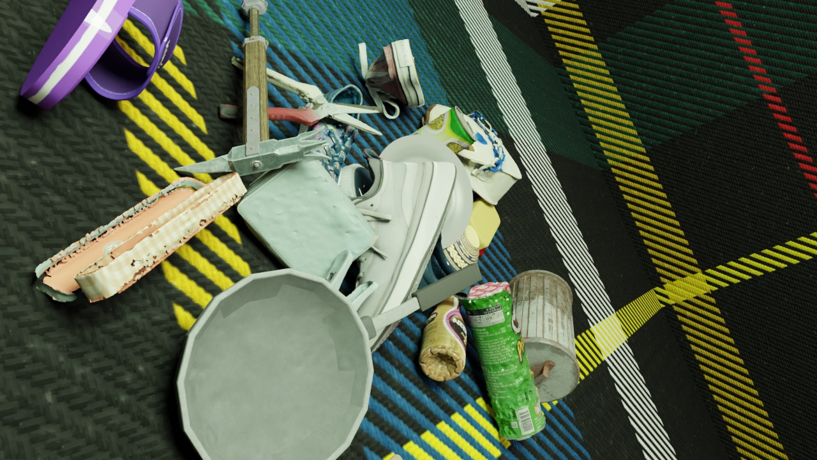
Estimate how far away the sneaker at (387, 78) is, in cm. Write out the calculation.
Opposite edges: (359, 44), (423, 104)
Physical span across the line of sight ≈ 14.5 cm
Span in the image = √((423 - 359)² + (104 - 44)²) = 88 px
Focal length ≈ 590 px
Distance = focal length × physical span / span in the image = 590 × 14.5 / 88 = 97.2 cm
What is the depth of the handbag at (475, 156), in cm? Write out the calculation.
Opposite edges: (428, 107), (512, 186)
Physical span across the line of sight ≈ 21.5 cm
Span in the image = √((512 - 428)² + (186 - 107)²) = 115 px
Distance = focal length × physical span / span in the image = 590 × 21.5 / 115 = 110.3 cm
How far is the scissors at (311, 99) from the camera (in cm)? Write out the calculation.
Opposite edges: (220, 115), (381, 133)
Physical span across the line of sight ≈ 19.1 cm
Span in the image = √((381 - 220)² + (133 - 115)²) = 162 px
Distance = focal length × physical span / span in the image = 590 × 19.1 / 162 = 69.6 cm
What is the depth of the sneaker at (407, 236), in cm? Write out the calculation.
Opposite edges: (380, 158), (380, 313)
Physical span across the line of sight ≈ 20.8 cm
Span in the image = 313 - 158 = 155 px
Distance = focal length × physical span / span in the image = 590 × 20.8 / 155 = 79.2 cm
